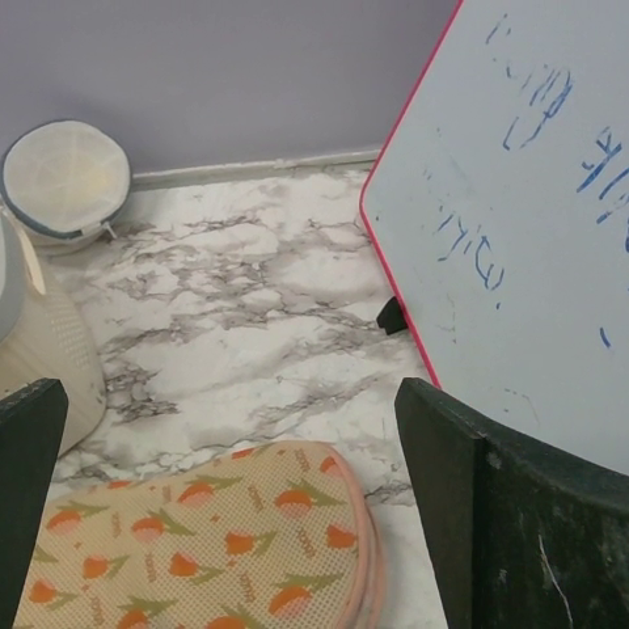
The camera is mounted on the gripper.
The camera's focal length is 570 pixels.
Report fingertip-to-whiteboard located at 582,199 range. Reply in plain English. Looks like 0.295 m.
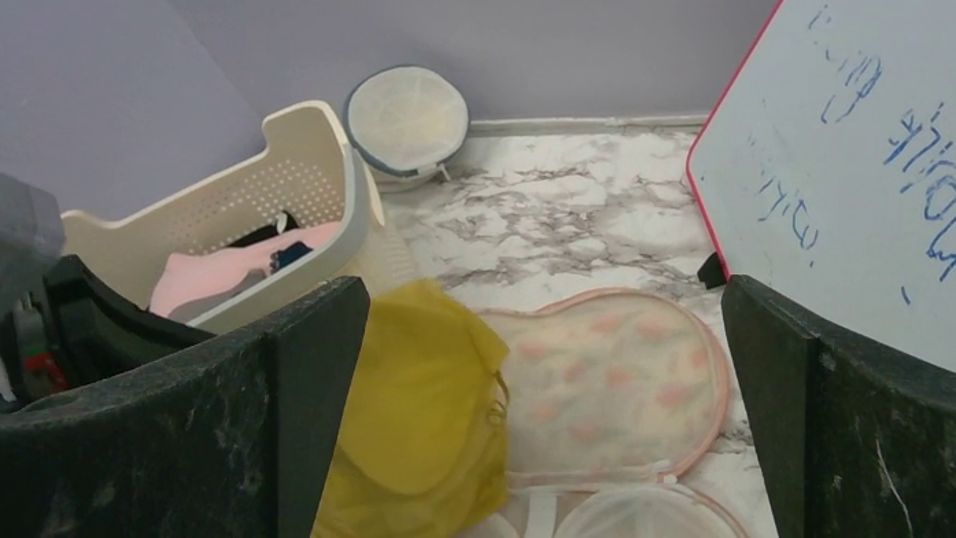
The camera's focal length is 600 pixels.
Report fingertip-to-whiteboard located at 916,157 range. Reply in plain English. Looks like 0.329 m.
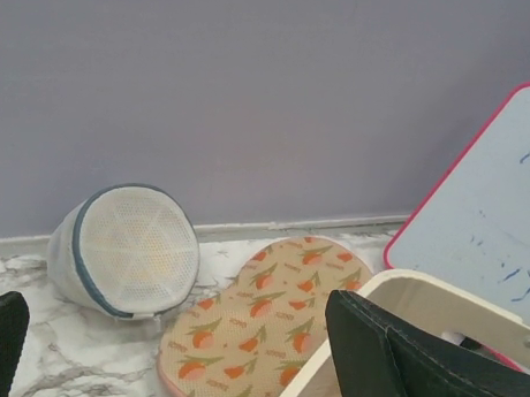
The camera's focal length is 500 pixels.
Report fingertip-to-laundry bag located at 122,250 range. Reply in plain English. Looks like 0.445 m.
